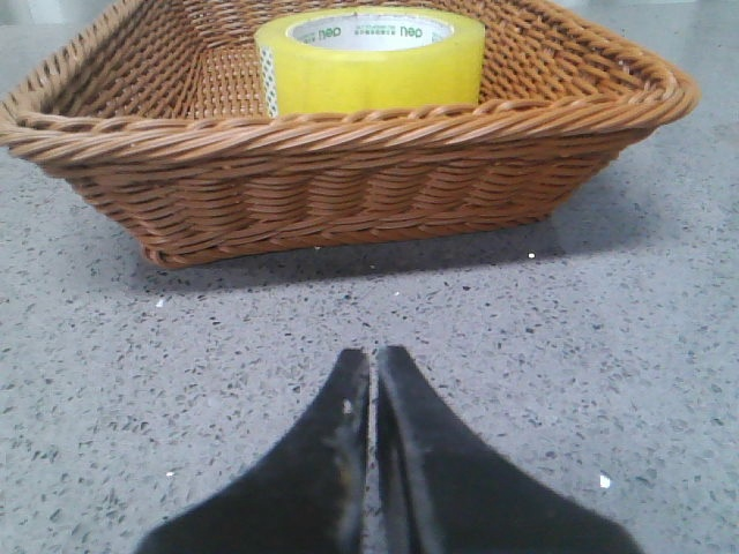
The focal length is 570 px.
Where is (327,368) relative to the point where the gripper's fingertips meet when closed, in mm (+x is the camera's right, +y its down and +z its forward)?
(-13, 4, 67)

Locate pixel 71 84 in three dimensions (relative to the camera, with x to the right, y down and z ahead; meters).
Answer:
(-0.111, -0.063, 0.214)

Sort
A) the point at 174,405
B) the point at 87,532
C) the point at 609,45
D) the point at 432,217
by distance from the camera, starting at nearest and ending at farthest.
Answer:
the point at 87,532, the point at 174,405, the point at 432,217, the point at 609,45

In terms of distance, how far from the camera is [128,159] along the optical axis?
0.164 meters

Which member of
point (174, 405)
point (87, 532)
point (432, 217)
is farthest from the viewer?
point (432, 217)

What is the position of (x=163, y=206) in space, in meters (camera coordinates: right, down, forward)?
(-0.069, -0.016, 0.192)

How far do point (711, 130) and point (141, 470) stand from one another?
0.348m

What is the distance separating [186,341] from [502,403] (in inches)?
4.17

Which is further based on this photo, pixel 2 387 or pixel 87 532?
pixel 2 387

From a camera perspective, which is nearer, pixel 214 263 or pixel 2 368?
pixel 2 368

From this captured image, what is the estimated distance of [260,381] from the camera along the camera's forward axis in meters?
0.179

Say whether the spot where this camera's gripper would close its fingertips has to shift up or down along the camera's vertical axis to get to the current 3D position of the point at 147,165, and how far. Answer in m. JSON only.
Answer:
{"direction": "up", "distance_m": 0.060}

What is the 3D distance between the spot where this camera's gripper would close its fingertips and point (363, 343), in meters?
0.077

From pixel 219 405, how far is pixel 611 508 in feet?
0.363

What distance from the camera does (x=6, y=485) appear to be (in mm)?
151

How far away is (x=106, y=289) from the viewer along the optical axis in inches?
8.58

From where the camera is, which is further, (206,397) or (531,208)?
(531,208)

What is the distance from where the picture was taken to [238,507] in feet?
0.193

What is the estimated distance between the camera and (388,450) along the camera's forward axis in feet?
0.296

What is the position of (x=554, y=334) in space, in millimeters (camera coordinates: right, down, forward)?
(63, 27, 196)

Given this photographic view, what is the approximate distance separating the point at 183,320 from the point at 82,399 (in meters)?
0.041

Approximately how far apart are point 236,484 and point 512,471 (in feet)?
0.107

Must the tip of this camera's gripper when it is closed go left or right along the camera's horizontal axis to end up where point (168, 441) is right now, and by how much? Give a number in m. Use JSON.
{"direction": "left", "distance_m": 0.056}

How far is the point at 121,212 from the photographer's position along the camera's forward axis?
0.194 meters

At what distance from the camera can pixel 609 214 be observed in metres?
0.261

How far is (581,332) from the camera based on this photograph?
196 millimetres

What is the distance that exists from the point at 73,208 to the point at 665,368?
25.3 centimetres
